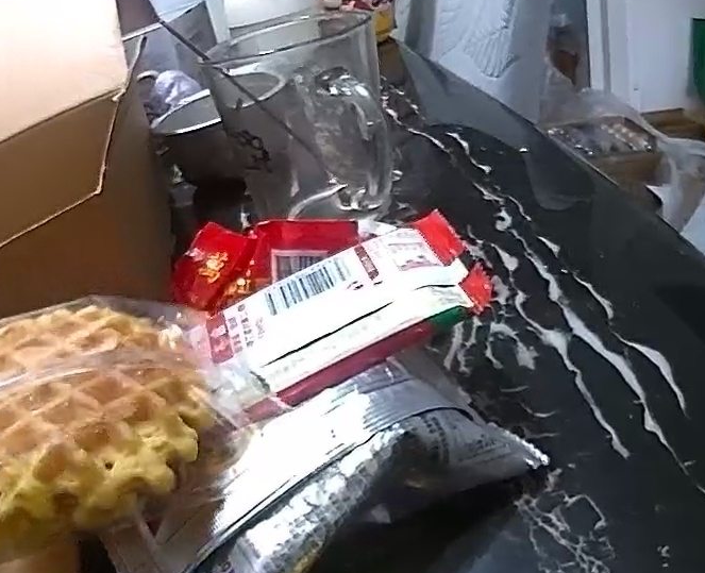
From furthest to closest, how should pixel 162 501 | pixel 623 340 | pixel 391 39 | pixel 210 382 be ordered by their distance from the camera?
pixel 391 39
pixel 623 340
pixel 210 382
pixel 162 501

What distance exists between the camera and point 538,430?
0.674 feet

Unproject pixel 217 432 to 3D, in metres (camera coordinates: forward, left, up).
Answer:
(0.177, 0.038, -0.039)

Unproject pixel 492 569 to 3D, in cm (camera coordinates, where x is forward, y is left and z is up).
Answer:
(16.5, -3.9, -7.7)

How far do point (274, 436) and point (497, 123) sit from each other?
34.6 centimetres

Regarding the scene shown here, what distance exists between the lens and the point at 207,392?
18.9 centimetres

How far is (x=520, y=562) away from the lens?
0.165 m

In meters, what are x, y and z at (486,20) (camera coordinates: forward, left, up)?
(0.642, -0.129, 0.286)

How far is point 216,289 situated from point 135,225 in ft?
0.212

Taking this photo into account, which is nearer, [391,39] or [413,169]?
[413,169]

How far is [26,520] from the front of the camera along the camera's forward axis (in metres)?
0.142

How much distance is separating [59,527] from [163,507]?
0.097ft

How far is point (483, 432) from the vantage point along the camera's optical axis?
18.3 cm

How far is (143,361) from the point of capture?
182 millimetres

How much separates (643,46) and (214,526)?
2.171m

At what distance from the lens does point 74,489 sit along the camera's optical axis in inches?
5.72

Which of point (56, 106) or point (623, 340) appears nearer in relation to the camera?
point (623, 340)

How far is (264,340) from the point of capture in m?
0.205

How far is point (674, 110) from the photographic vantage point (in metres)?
2.024

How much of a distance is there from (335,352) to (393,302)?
0.023 m

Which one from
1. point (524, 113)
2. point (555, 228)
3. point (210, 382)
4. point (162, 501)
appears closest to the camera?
point (162, 501)

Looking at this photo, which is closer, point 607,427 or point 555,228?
point 607,427

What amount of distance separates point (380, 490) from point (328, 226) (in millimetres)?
102
